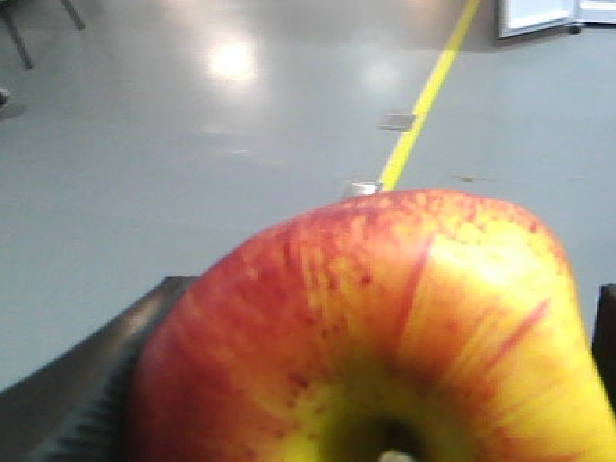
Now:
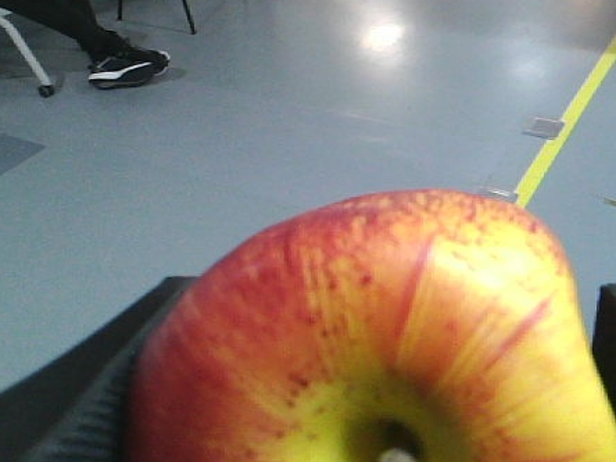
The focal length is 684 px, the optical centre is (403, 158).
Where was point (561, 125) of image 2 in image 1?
[414, 117]
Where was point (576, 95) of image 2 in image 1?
[423, 89]
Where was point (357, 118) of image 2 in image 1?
[217, 133]
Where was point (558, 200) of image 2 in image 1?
[418, 183]
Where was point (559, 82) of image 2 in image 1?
[407, 80]
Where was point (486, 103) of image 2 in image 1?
[342, 105]
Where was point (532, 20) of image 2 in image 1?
[375, 26]
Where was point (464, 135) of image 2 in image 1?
[324, 136]
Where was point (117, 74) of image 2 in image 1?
out of view
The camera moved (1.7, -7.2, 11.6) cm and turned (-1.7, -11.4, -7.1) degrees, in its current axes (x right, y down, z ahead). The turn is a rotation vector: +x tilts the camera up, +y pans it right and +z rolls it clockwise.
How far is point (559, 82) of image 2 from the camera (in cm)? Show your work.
Same point in image 1: (407, 80)
Lens distortion: small
With the camera's turn undone = (407, 80) rotated by (1.7, 11.4, 7.1) degrees = (556, 67)
Parallax in y = 67 − 82 = -15 px
Pixels from centre = 67 − 158 = -91 px
Depth = (focal length × move down − pixels from centre × move ahead) / parallax = (684 × (-7.2) − (-91) × 11.6) / (-15) = (-4924.8 − (-1055.6)) / (-15) = -3869.2 / (-15) = 257.9 cm
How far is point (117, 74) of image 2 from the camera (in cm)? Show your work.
Same point in image 1: out of view, so can't triangulate
Estimated depth ≈ 275.8 cm
